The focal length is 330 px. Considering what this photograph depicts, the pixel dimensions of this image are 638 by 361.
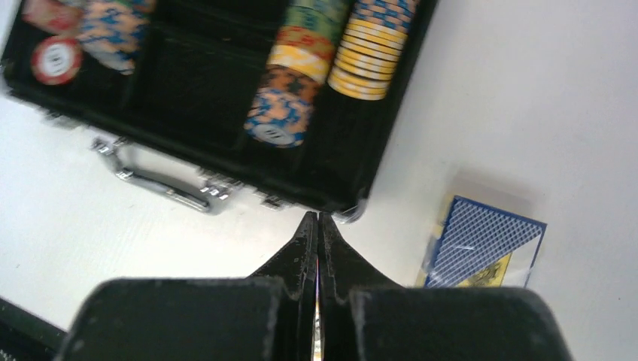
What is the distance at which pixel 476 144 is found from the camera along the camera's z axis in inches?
9.55

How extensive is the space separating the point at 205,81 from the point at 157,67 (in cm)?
4.2

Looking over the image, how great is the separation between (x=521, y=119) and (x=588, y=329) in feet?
0.521

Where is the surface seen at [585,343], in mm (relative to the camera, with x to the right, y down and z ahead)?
(190, 117, 231)

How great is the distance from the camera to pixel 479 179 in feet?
0.793

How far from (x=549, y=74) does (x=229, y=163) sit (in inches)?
9.51

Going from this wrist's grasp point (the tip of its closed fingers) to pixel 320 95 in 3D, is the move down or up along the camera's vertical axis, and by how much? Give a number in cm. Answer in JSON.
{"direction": "up", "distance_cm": 7.6}

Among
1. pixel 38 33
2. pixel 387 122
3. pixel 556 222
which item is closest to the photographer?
pixel 387 122

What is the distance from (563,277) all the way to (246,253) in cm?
23.8

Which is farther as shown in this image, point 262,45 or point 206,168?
point 262,45

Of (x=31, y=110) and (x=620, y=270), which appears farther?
(x=31, y=110)

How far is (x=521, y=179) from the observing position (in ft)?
0.783

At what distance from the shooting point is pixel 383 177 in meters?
0.249

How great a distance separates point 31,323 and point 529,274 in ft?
1.311

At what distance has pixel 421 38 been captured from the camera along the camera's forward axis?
0.213 meters

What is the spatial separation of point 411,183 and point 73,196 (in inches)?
11.13

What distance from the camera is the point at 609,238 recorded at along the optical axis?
232mm

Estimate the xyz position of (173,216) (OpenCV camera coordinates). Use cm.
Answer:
(-12.2, 2.9, 26.5)

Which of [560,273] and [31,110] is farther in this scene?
[31,110]

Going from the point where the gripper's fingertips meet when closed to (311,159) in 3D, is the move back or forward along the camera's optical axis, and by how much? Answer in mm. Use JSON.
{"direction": "forward", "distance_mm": 92}

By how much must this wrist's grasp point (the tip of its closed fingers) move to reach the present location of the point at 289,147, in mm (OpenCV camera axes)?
(-23, -42, 93)

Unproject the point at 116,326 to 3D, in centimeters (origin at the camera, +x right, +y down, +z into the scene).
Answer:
(-1.9, 1.4, 3.0)

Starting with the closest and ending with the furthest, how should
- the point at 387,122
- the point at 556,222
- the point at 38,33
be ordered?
the point at 387,122 → the point at 556,222 → the point at 38,33

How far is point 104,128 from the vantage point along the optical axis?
23.1 centimetres

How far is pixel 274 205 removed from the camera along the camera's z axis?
21.9 cm

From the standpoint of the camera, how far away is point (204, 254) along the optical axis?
0.262 meters

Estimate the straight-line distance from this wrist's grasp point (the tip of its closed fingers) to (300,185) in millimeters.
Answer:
71
